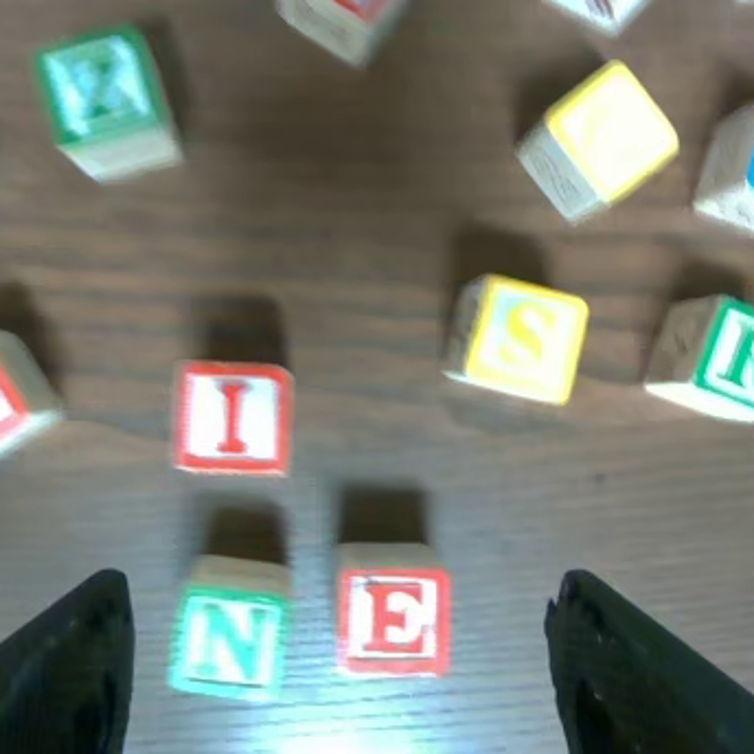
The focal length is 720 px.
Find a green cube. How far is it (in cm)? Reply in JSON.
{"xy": [99, 75], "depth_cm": 19.5}
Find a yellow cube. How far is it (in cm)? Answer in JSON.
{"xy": [518, 325], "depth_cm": 20.1}
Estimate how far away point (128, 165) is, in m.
0.219
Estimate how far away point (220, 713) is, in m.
0.224
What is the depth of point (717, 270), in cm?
23.5
